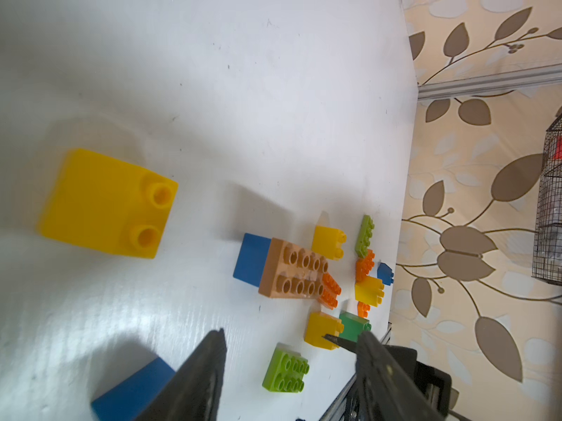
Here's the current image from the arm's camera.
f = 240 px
Query: In a depth map from this camera where larger values mean farther, would the blue brick at (248, 271) have a smaller value than the yellow brick at (110, 202)?
Result: No.
Query: Zoomed in at the top of this image and scrolling down, which of the blue brick at (248, 271) or the yellow brick at (110, 202) comes into view first?
Result: The yellow brick.
Query: A rope from the camera is just long enough to reach the yellow brick at (110, 202). Would it reach the blue brick at (248, 271) too?
Result: No.
Query: Ranked by vertical place in the image, with rank 1 nearest the top edge, which of the yellow brick at (110, 202) or the blue brick at (248, 271) has the lower-numbered rank?
Result: The yellow brick.
Query: Does the yellow brick at (110, 202) come after or before the image centre in a left-to-right scan?
Result: Before.
